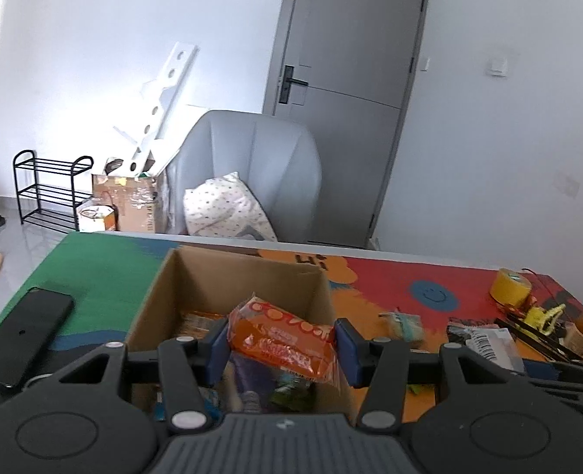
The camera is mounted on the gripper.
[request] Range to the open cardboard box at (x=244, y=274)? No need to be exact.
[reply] 13 inches
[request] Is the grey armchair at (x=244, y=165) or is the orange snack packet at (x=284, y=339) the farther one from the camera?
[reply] the grey armchair
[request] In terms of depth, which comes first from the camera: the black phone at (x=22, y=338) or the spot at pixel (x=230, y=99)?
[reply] the black phone at (x=22, y=338)
